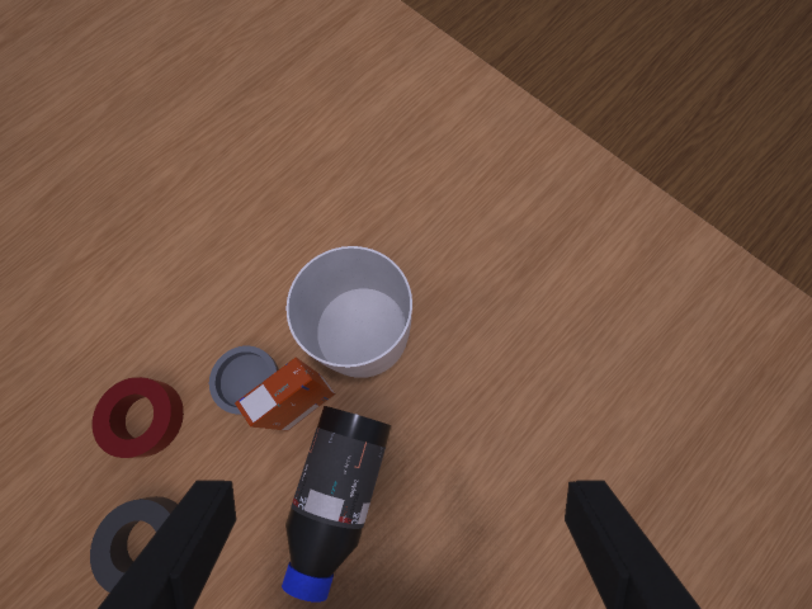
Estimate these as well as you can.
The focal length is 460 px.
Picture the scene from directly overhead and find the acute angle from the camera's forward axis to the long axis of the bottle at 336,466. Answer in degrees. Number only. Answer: 20
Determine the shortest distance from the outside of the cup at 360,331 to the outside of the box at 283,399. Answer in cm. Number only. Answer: 0.6
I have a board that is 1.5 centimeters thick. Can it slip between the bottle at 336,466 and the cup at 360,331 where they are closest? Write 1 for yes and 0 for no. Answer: 1
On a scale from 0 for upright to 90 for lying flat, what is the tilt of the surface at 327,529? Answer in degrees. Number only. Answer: 76
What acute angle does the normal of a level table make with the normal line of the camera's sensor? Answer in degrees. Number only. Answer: 17
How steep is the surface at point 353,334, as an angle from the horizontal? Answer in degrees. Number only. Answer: 0
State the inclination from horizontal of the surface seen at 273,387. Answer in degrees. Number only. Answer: 0
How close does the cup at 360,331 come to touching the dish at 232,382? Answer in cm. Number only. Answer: 3.3
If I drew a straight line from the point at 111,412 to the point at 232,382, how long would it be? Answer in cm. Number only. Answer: 8.5
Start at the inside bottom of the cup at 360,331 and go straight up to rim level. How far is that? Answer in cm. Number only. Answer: 7.2
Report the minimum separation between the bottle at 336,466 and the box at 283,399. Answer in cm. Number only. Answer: 0.7
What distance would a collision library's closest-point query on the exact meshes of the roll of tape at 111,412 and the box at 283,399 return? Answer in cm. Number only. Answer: 7.1
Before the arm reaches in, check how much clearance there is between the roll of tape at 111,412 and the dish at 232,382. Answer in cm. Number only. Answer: 2.6
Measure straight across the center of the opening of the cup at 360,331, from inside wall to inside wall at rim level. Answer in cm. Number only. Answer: 7.8
